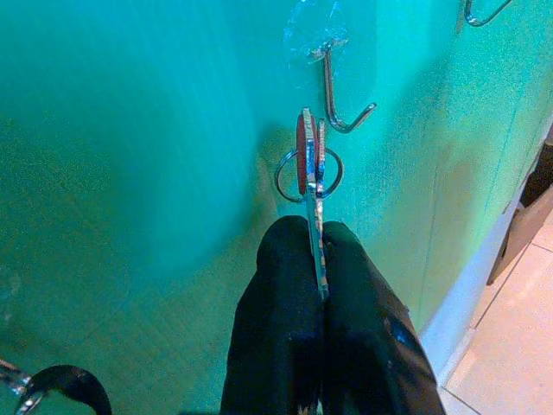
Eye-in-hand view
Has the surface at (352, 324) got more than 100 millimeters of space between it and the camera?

no

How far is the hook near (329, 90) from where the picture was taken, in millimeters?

~104 millimeters

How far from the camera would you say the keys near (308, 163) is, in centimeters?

~8.4 centimeters

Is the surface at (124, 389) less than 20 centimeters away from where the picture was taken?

yes

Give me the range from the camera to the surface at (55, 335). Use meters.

~0.078 meters

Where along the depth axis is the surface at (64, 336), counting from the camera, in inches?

~3.1 inches

